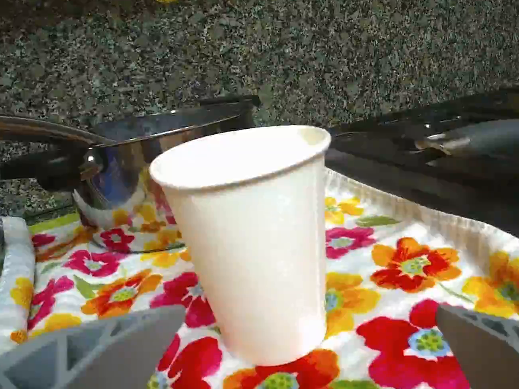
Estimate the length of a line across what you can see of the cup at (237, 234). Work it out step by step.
Actual size ≈ 12.2 cm
Endpoints: (235, 355), (240, 130)
Apparent size = √((240 - 235)² + (355 - 130)²) = 225 px
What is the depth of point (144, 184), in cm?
31.7
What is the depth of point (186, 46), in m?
0.55
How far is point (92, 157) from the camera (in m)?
0.30
